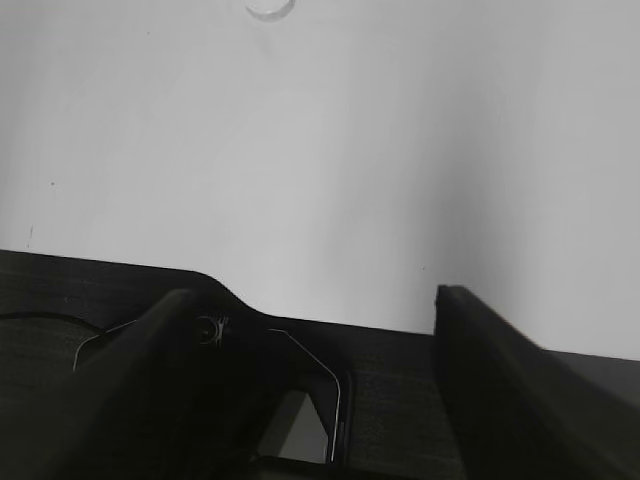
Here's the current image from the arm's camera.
Q1. Give the depth of the point at column 392, row 230 relative to the camera.
A1. roughly 33.0 cm

Q2. Give the depth of the point at column 345, row 310 relative to the camera.
A2. roughly 32.8 cm

Q3. Give the depth of the point at column 271, row 448 relative to the camera.
A3. roughly 71.6 cm

Q4. Give the depth of the point at column 240, row 271 relative to the camera.
A4. roughly 33.9 cm

Q5. Give the depth of the point at column 557, row 91 relative to the camera.
A5. roughly 32.9 cm

Q6. Give the depth of the point at column 534, row 378 relative to the camera.
A6. roughly 7.9 cm

Q7. Less than 70 cm between the lens and the point at column 173, row 259?
A7. yes

